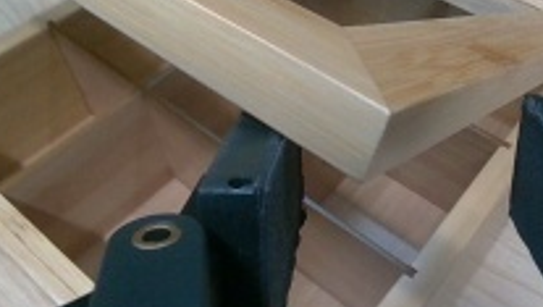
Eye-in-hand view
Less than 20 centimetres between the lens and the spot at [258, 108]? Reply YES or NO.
YES
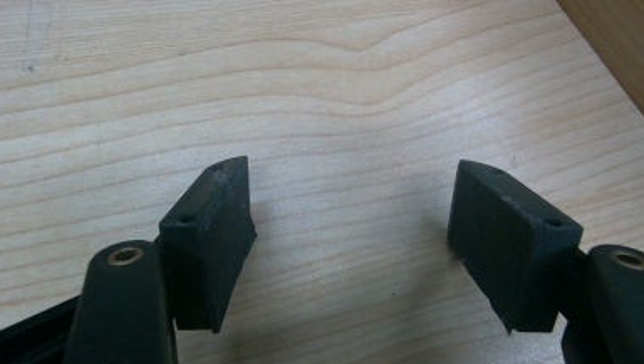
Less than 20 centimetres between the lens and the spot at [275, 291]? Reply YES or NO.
YES
